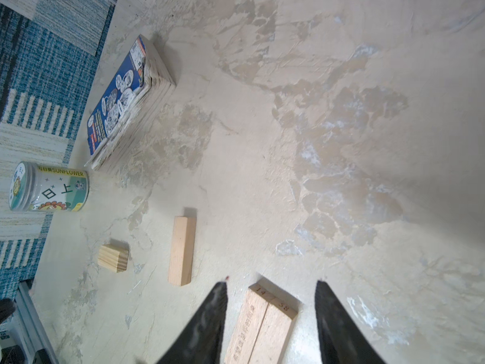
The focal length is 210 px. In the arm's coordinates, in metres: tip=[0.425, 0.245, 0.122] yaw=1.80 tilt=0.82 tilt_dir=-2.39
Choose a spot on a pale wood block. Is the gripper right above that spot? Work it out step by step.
Pale wood block: at (184, 224)
Going straight down, the gripper lands at: (323, 262)
Offset right in the image: about -0.164 m
Offset up in the image: about 0.033 m
Image right, in the arm's axes = (cos(yaw), sin(yaw)) = (cos(1.80), sin(1.80)) = (-0.227, 0.974)
Image up, in the arm's axes = (-sin(yaw), cos(yaw)) = (-0.974, -0.227)
Move = offset right * image right + offset up * image up = -0.164 * (-0.227, 0.974) + 0.033 * (-0.974, -0.227) = (0.005, -0.167) m
Target = tip + move = (0.425, 0.245) + (0.005, -0.167) = (0.430, 0.078) m
Distance to move = sqrt(0.005^2 + (-0.167)^2) = 0.167 m
Lined up (within 0.02 m)? 0.167 >= 0.02, so no
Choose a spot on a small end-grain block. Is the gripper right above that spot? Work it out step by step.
Small end-grain block: at (113, 255)
Going straight down, the gripper lands at: (323, 262)
Offset right in the image: about -0.318 m
Offset up in the image: about -0.009 m (measured in the arm's xy plane; from this camera angle, the point appears above the landing spot)
Image right, in the arm's axes = (cos(yaw), sin(yaw)) = (cos(1.80), sin(1.80)) = (-0.227, 0.974)
Image up, in the arm's axes = (-sin(yaw), cos(yaw)) = (-0.974, -0.227)
Move = offset right * image right + offset up * image up = -0.318 * (-0.227, 0.974) + (-0.009) * (-0.974, -0.227) = (0.081, -0.308) m
Target = tip + move = (0.425, 0.245) + (0.081, -0.308) = (0.506, -0.063) m
Distance to move = sqrt(0.081^2 + (-0.308)^2) = 0.318 m
Lined up (within 0.02 m)? 0.318 >= 0.02, so no
